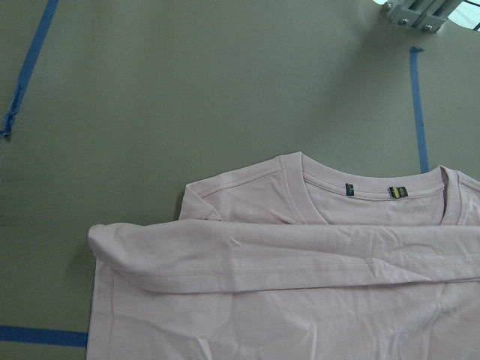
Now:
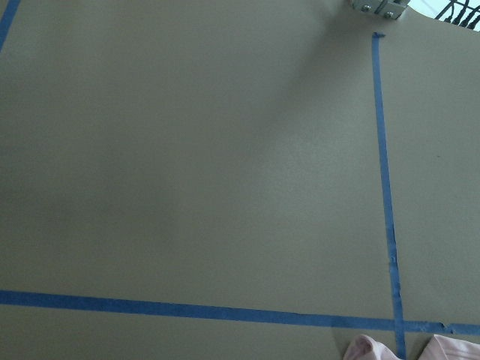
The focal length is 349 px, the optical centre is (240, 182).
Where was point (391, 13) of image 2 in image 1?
[429, 27]
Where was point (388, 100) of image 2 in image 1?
[428, 117]
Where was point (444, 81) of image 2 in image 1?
out of view
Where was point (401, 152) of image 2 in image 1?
[444, 173]
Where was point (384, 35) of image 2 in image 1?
[422, 50]
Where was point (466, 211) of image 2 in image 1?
out of view
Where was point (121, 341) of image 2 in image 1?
out of view
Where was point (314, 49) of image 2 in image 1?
[350, 65]
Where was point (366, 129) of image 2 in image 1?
[406, 149]
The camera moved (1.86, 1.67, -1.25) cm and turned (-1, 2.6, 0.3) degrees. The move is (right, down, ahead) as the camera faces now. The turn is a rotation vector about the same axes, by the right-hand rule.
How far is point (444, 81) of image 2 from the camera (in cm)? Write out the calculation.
Same point in image 1: out of view, so can't triangulate
Estimated depth ≈ 44.2 cm
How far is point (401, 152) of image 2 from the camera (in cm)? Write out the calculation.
Same point in image 1: (444, 173)
Lens distortion: small
With the camera's turn undone = (444, 173) rotated by (1, -2.6, -0.3) degrees = (423, 166)
Disparity in x = 423 - 401 = 22 px
Pixels from centre = 423 - 240 = 183 px
Depth = (focal length · move right - pixels from centre · move ahead) / disparity = (349 · 1.86 - 183 · (-1.25)) / 22 = (649.14 - (-228.75)) / 22 = 877.89 / 22 = 39.9 cm
